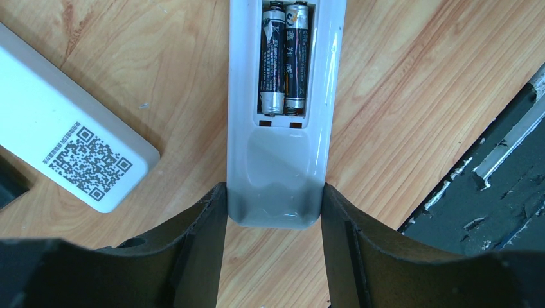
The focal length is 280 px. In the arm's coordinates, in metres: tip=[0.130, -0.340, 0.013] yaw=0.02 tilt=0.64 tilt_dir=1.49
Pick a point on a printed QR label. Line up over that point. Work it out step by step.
Printed QR label: pixel (82, 158)
Where the gripper would land: (274, 189)
Gap right in the image ~ -0.086 m
Gap up in the image ~ 0.022 m
Image right, in the arm's axes = (cos(yaw), sin(yaw)) = (cos(0.02), sin(0.02)) = (1.000, 0.020)
Image up, in the arm's axes = (-sin(yaw), cos(yaw)) = (-0.020, 1.000)
Move = gap right * image right + gap up * image up = -0.086 * (1.000, 0.020) + 0.022 * (-0.020, 1.000) = (-0.086, 0.020) m
Goal = tip + move = (0.130, -0.340) + (-0.086, 0.020) = (0.044, -0.320) m
Distance to move = sqrt((-0.086)**2 + 0.020**2) = 0.088 m
Lined up before the move (within 0.02 m)? 0.088 >= 0.02, so no
